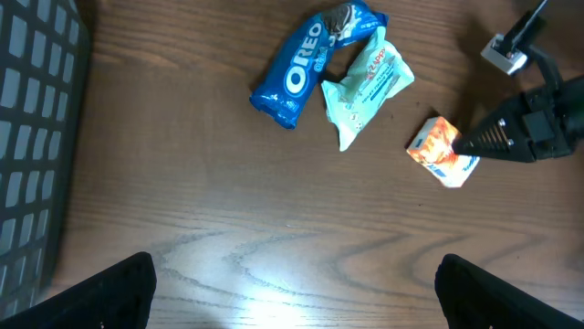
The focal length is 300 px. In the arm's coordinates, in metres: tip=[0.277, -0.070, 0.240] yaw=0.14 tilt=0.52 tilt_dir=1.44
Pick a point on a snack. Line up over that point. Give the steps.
Snack: at (451, 165)
Where the gripper would land: (260, 202)
Gap right in the picture: about 0.224 m
Gap up in the picture: about 0.045 m
Picture right, in the arm's axes = (cos(yaw), sin(yaw)) = (cos(0.14), sin(0.14)) = (0.990, 0.140)
Picture up, in the arm's axes = (-sin(yaw), cos(yaw)) = (-0.140, 0.990)
Move = gap right * picture right + gap up * picture up = 0.224 * (0.990, 0.140) + 0.045 * (-0.140, 0.990) = (0.215, 0.076) m
Goal = tip + move = (0.277, -0.070) + (0.215, 0.076) = (0.492, 0.006) m
Length of the move = sqrt(0.215^2 + 0.076^2) = 0.228 m
Lined up before moving (within 0.02 m)? 0.228 >= 0.02, so no
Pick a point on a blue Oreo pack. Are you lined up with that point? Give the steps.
Blue Oreo pack: at (345, 24)
Where the gripper would land: (260, 202)
Gap right in the picture: about 0.085 m
Gap up in the picture: about 0.194 m
Picture right, in the arm's axes = (cos(yaw), sin(yaw)) = (cos(0.14), sin(0.14)) = (0.990, 0.140)
Picture up, in the arm's axes = (-sin(yaw), cos(yaw)) = (-0.140, 0.990)
Move = gap right * picture right + gap up * picture up = 0.085 * (0.990, 0.140) + 0.194 * (-0.140, 0.990) = (0.057, 0.204) m
Goal = tip + move = (0.277, -0.070) + (0.057, 0.204) = (0.334, 0.134) m
Length of the move = sqrt(0.057^2 + 0.204^2) = 0.212 m
Lined up (within 0.02 m)? 0.212 >= 0.02, so no
